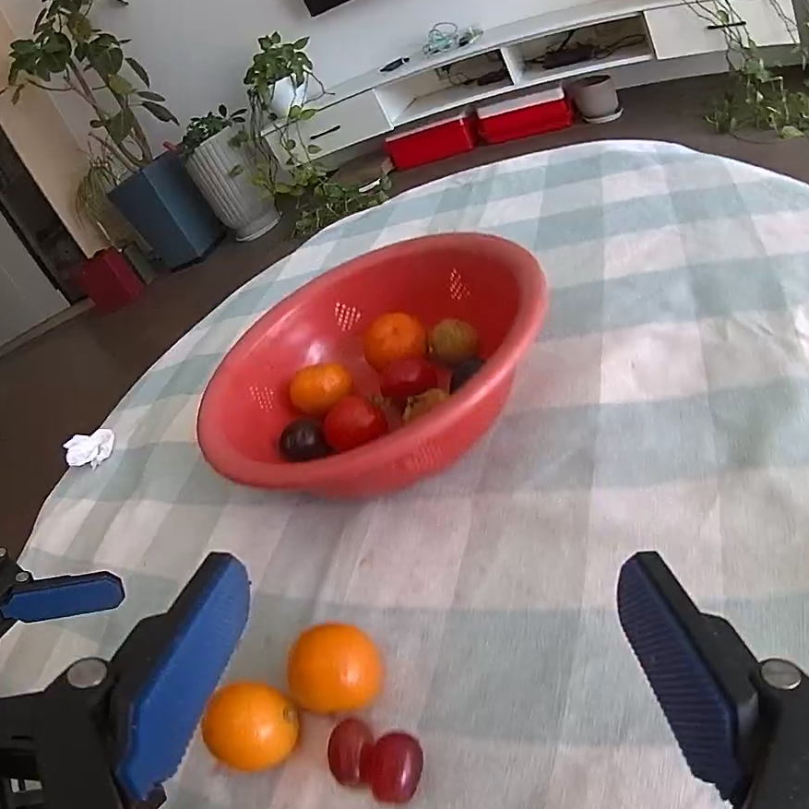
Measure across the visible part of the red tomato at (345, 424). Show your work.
Real size ≈ 3.1 cm
Opposite edges: (324, 434), (378, 409)
Size in pixels = √((378 − 324)² + (434 − 409)²) = 60 px
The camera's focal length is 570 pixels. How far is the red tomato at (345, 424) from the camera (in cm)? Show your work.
Depth = focal length × real size / size in pixels = 570 × 3.1 / 60 = 29.4 cm
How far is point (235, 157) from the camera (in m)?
2.099
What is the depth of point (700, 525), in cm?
19.8
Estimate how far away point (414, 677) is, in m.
0.204
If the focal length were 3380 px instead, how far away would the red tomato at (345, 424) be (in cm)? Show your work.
Depth = focal length × real size / size in pixels = 3380 × 3.1 / 60 = 174.6 cm
